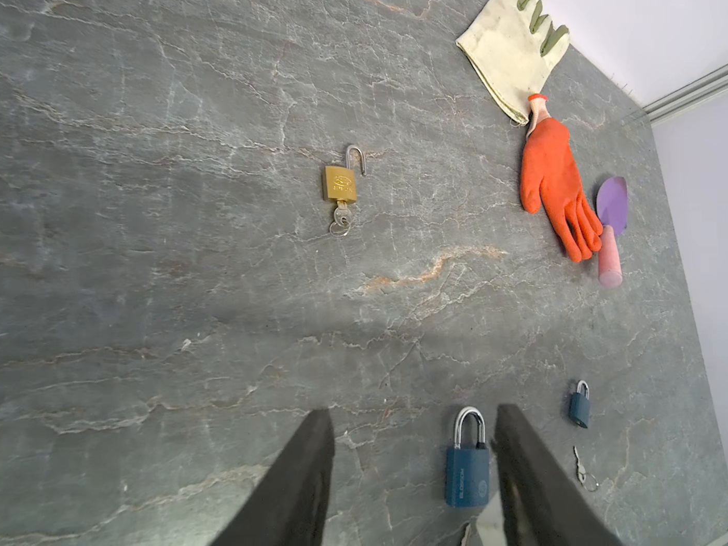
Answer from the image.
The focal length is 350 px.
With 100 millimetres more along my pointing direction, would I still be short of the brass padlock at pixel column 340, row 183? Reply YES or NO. YES
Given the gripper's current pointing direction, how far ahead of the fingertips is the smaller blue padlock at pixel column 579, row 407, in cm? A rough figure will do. 18 centimetres
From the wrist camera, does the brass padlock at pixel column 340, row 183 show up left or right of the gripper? Left
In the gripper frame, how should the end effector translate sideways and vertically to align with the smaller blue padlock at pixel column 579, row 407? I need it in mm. 181 millimetres right, 229 millimetres down
